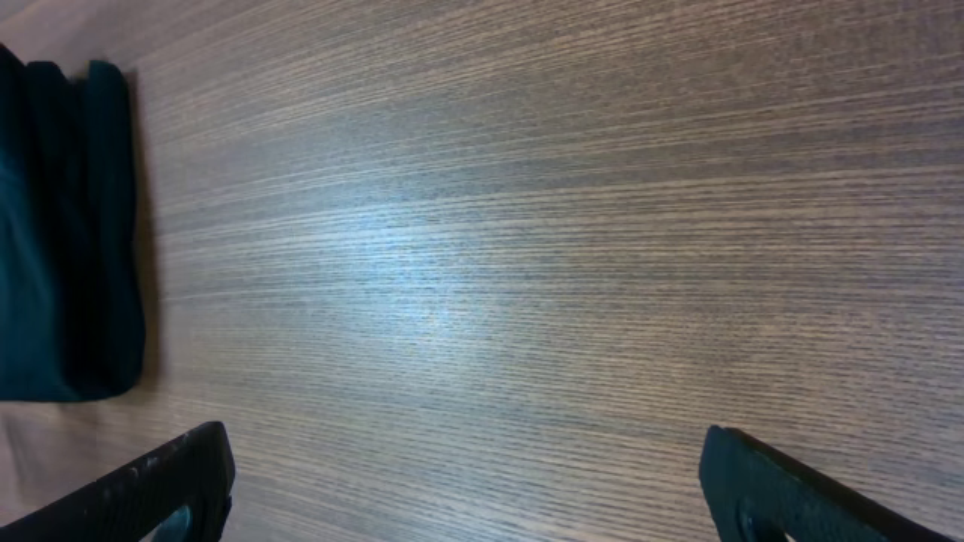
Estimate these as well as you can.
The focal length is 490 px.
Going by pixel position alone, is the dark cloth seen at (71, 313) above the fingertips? yes
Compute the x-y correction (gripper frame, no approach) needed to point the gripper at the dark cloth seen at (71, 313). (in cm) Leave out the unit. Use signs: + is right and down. [-29.5, 10.3]
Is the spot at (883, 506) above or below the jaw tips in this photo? below
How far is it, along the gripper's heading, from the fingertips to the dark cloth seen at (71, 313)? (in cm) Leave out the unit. 23.0
